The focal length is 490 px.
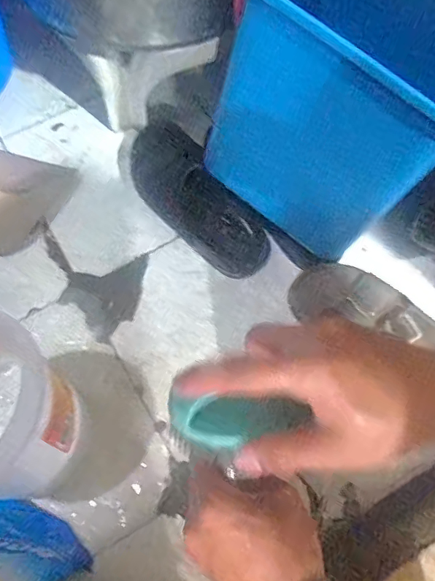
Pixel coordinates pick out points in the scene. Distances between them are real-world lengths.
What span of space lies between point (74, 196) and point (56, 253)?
3.80 inches

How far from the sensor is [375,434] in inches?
10.30

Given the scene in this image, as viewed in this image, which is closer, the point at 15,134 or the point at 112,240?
the point at 112,240

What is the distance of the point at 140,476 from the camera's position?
22.08 inches

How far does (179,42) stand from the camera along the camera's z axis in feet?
2.033

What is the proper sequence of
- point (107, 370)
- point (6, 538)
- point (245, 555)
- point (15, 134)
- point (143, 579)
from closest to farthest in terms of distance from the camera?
point (245, 555) → point (6, 538) → point (143, 579) → point (107, 370) → point (15, 134)

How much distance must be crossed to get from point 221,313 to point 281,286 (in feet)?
0.279

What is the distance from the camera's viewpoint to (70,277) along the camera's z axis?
2.171 feet

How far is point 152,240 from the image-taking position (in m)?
0.678

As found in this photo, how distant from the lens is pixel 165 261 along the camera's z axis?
666 millimetres

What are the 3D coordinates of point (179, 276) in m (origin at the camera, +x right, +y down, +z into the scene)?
(-0.051, -0.018, 0.659)

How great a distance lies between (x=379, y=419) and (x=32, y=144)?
68.2 cm

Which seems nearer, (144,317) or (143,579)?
(143,579)

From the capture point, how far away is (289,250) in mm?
648

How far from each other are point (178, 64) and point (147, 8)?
0.269 ft

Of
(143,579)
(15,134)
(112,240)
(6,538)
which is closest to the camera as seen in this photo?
(6,538)

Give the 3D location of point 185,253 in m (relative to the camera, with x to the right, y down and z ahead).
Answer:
(-0.043, -0.050, 0.668)

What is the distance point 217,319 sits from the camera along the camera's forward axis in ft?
2.083

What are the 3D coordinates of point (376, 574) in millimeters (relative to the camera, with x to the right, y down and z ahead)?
(157, 280, 482)

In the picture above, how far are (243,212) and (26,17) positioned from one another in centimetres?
40.4

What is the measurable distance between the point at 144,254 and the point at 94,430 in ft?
0.778

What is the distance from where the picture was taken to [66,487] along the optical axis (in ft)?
1.781

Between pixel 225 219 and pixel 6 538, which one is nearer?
pixel 6 538
